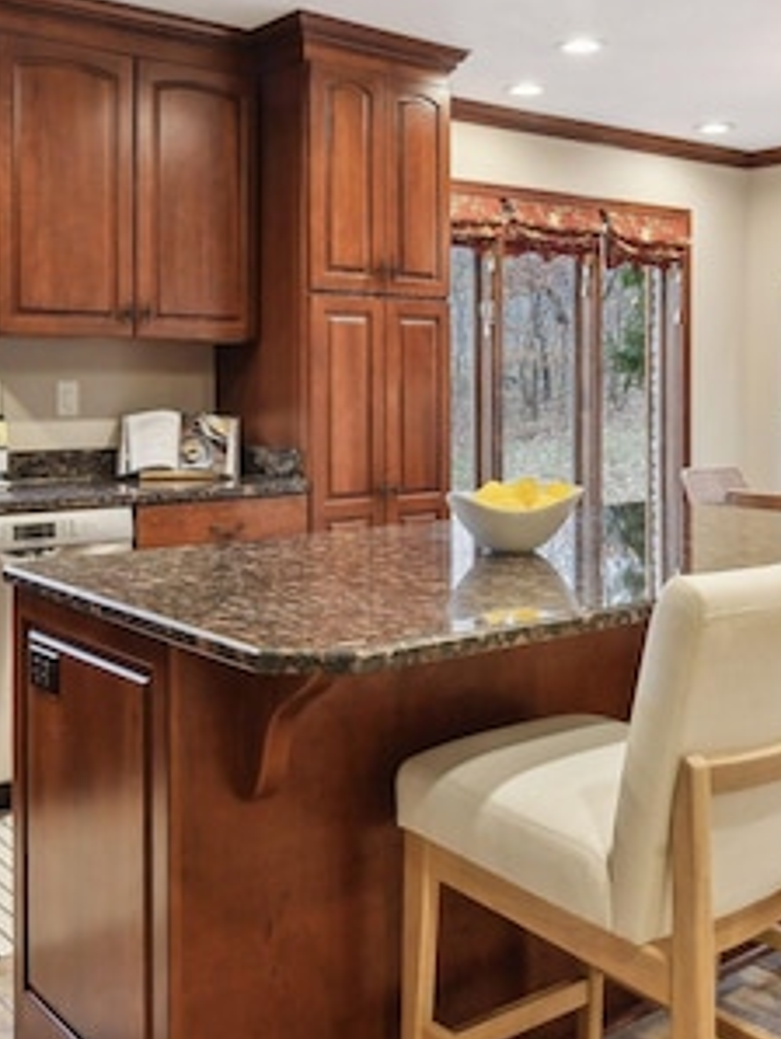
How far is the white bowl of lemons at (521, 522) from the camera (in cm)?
238.3
